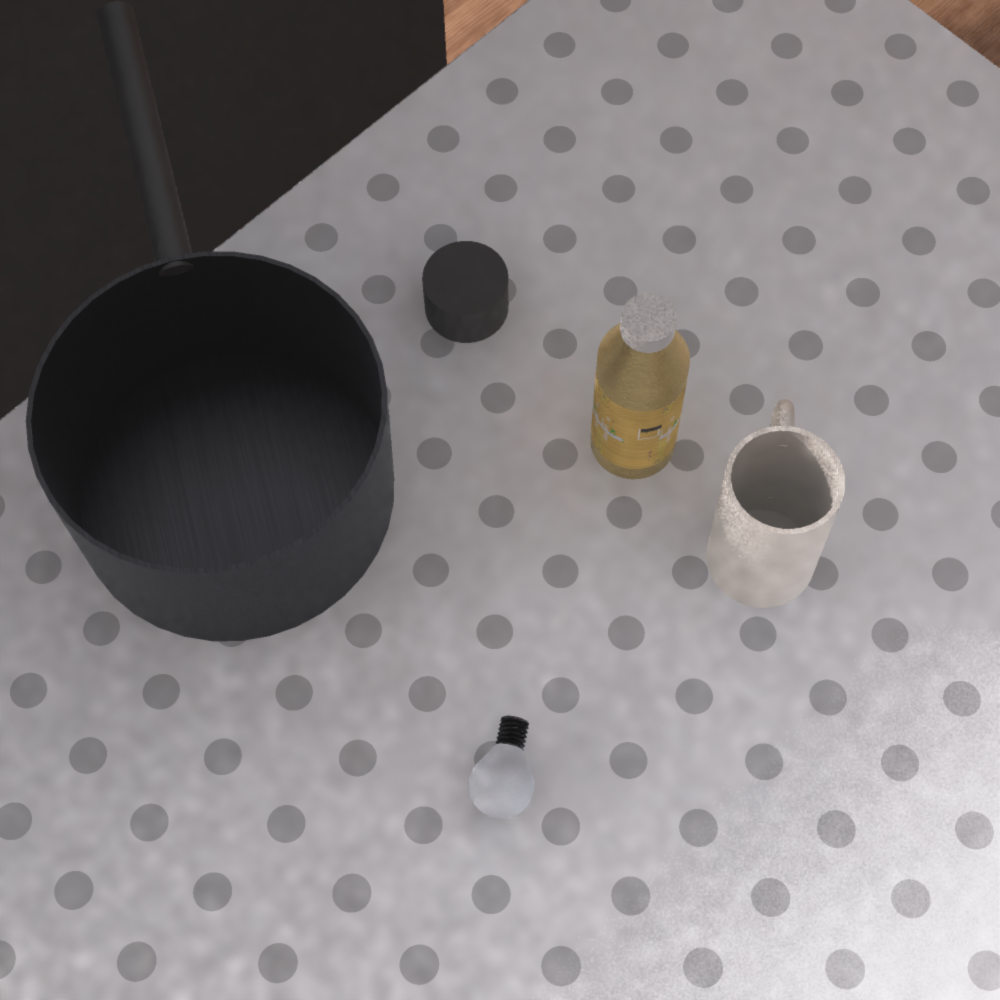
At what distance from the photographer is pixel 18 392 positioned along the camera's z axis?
1.76 meters

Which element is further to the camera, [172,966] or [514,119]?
[514,119]

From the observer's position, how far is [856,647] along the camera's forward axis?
1087 millimetres

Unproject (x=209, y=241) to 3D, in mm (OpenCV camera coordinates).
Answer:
(-286, -254, 1826)

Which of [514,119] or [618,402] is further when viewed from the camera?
[514,119]

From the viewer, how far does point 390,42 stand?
1820 millimetres

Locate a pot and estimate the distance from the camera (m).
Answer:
(211, 418), 1.147 m

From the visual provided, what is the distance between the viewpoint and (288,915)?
3.364 feet

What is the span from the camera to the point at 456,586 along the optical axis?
110.5 cm

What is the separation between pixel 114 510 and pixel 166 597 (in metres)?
0.12

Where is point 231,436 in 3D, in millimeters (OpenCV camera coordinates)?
(-165, -39, 1142)

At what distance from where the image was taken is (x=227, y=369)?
116.1cm

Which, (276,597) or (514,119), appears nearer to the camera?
(276,597)

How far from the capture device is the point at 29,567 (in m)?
1.11

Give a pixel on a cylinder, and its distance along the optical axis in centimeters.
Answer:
(466, 291), 114.7 centimeters

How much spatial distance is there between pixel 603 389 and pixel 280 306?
204 millimetres

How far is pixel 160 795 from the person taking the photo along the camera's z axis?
105.4 cm

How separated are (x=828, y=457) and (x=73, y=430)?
0.44m

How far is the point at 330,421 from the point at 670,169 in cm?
28.7
